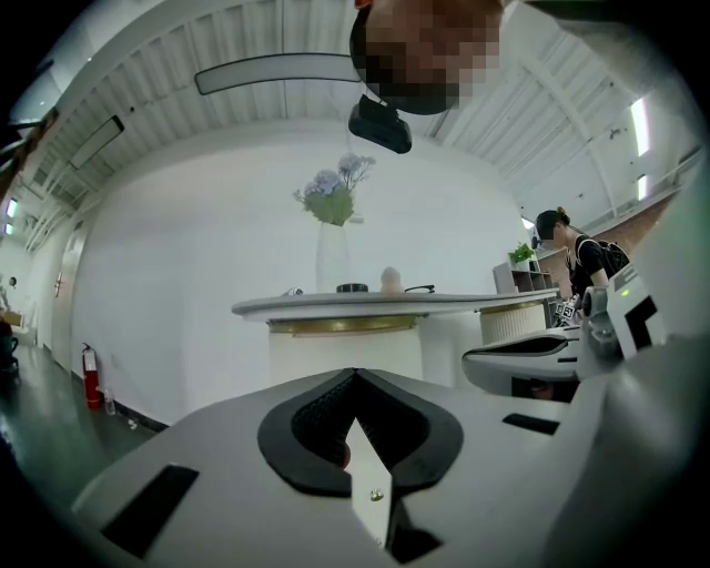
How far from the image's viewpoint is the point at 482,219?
3.911ft

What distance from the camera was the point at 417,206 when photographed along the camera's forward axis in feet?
3.493

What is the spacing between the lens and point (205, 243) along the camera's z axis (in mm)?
756

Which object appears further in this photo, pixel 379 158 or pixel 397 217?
pixel 379 158

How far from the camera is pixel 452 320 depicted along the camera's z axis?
90.7 cm

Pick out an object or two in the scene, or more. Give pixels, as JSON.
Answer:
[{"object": "person", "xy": [570, 260]}]

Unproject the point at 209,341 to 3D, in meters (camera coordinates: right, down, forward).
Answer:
(-0.736, 0.283, 0.654)

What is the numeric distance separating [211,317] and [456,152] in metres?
2.632

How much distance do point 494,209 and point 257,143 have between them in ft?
7.228

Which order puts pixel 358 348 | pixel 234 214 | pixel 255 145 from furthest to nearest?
pixel 255 145
pixel 234 214
pixel 358 348

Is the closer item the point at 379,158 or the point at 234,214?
the point at 234,214

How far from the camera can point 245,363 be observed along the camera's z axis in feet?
2.195

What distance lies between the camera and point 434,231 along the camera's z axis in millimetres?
1036

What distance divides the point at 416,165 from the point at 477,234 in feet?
2.501

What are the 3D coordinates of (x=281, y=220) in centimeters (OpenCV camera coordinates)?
(-42.6, -36.6, 86.7)

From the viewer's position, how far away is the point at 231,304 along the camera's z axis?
2.353ft

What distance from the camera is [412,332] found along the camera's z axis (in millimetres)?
331

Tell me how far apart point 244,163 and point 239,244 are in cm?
70.0
